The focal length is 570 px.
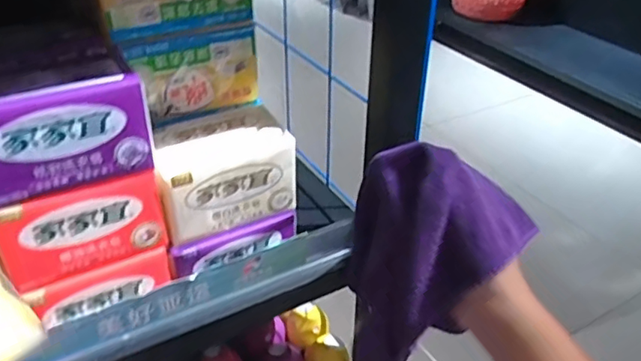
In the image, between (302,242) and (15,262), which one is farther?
(302,242)

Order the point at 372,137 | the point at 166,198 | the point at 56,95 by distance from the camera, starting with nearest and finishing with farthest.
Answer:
the point at 56,95, the point at 166,198, the point at 372,137

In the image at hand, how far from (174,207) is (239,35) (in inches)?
5.42

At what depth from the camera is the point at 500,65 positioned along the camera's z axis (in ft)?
7.549

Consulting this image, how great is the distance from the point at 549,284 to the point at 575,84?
2.449ft

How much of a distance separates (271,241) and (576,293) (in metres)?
1.271

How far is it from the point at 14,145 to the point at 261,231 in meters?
0.189

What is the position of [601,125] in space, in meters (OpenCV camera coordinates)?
(0.971, -0.190, 1.959)

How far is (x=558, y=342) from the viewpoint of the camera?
360 millimetres

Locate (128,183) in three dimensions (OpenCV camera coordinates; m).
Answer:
(-0.126, 0.002, 0.374)

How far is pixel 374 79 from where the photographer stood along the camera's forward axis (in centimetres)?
44.3

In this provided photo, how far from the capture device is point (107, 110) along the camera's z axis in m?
0.339

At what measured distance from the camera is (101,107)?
0.336 m

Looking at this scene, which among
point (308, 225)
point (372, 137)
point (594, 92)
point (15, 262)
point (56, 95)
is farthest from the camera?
point (594, 92)

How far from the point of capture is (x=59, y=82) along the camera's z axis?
0.333 meters

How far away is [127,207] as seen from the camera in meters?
0.379

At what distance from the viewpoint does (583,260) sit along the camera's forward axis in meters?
1.412

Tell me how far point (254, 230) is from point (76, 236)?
131 mm

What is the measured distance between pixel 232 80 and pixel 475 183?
20.8 centimetres

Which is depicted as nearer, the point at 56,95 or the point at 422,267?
the point at 56,95

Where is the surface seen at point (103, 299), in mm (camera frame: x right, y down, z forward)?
(-153, 84, 401)

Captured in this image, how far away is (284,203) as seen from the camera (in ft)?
1.469
